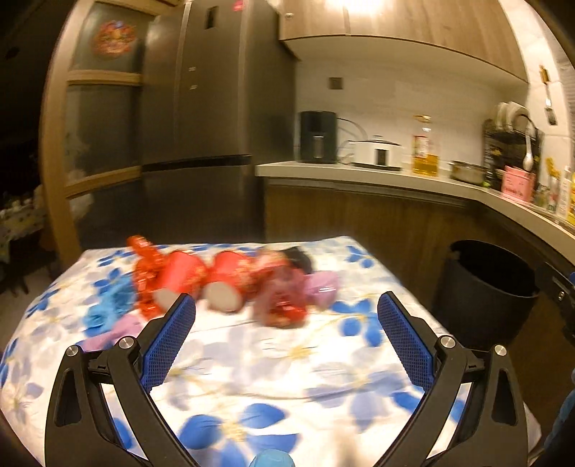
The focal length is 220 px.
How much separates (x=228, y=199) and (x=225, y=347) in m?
0.76

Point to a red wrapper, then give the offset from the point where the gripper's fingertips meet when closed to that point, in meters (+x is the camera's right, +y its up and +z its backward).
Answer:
[284,306], offset (-0.002, -0.052, -0.131)

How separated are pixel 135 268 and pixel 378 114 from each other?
1436 mm

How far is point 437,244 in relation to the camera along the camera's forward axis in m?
0.80

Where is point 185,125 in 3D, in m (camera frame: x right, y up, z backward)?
(-0.460, 0.499, -0.849)

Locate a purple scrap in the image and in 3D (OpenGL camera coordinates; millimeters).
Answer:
(322,286), at (50, -70, -295)

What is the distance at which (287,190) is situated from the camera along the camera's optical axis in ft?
3.12

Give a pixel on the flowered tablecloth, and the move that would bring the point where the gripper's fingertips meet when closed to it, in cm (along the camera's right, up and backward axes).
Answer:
(273, 366), offset (-1.3, -10.6, -7.8)

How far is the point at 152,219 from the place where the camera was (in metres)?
1.14

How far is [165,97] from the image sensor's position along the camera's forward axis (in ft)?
2.72

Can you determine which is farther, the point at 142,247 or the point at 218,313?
the point at 142,247

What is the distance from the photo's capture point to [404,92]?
1.04 m

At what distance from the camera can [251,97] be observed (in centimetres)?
79.4

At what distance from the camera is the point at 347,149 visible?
1.23 meters

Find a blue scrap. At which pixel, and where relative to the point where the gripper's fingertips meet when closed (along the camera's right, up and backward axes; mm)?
(108, 306), offset (-245, -64, -91)

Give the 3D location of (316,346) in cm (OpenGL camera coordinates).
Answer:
(3.5, -12.9, -23.5)

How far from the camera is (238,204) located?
90.3 centimetres

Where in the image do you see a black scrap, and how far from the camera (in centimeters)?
(299, 259), 33.8 centimeters

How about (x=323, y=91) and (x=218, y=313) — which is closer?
(x=218, y=313)

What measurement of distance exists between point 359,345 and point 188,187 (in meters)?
0.98

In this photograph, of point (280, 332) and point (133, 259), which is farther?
point (133, 259)

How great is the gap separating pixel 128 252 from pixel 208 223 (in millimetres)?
545
